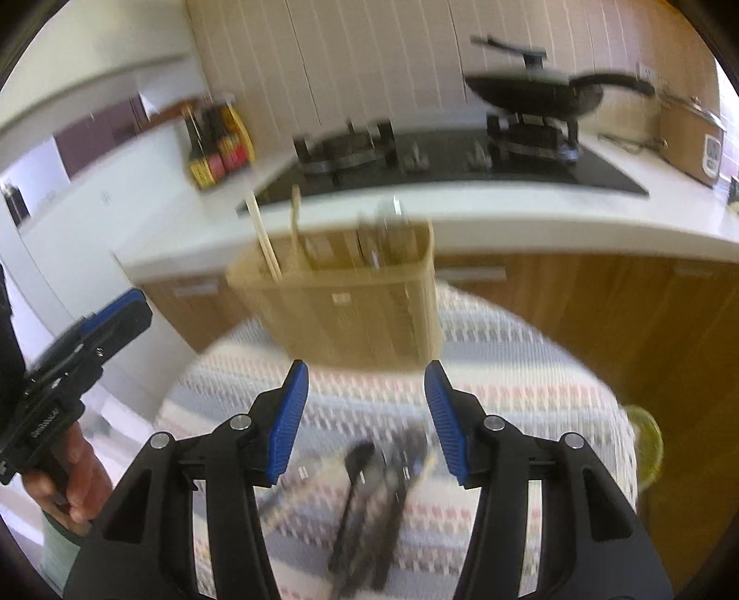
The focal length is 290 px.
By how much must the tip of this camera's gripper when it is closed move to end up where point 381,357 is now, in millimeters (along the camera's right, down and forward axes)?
(12, 21, 156)

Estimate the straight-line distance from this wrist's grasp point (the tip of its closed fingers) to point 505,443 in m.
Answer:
0.073

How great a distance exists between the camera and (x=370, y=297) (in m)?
0.218

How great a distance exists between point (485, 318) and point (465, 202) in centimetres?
14.3

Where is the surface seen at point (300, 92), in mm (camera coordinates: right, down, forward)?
(-209, -643, 688)

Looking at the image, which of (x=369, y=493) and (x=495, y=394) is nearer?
(x=369, y=493)

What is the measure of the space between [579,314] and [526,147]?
325mm

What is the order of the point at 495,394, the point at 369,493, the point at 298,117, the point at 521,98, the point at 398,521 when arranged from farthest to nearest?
the point at 298,117
the point at 521,98
the point at 495,394
the point at 369,493
the point at 398,521

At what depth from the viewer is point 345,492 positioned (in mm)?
223

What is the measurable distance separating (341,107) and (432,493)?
0.925 m

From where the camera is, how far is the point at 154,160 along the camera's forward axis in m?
0.539

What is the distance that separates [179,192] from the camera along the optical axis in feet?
2.130

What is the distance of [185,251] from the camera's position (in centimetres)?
41.0

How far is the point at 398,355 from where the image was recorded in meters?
0.278

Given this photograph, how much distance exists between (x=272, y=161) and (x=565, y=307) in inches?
32.46

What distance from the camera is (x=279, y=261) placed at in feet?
0.962

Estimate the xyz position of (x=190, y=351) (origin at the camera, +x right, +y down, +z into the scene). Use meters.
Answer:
(-0.516, 0.146, 0.700)

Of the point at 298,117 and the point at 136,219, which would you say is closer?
the point at 136,219

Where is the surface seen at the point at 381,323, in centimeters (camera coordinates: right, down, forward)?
(1.1, 2.0, 24.4)

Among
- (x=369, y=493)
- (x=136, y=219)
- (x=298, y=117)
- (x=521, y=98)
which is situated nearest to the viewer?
(x=369, y=493)

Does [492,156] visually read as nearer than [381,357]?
No

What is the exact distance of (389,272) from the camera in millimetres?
200

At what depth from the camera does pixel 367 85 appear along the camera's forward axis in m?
0.656

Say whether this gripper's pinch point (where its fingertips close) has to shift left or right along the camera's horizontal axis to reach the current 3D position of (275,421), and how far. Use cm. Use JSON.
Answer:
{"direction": "left", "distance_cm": 3.1}

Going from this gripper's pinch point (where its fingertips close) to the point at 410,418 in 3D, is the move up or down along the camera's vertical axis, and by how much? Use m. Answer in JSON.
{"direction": "down", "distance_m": 0.080}

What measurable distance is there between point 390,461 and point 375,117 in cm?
86.0

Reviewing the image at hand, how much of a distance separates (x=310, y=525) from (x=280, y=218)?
0.393 m
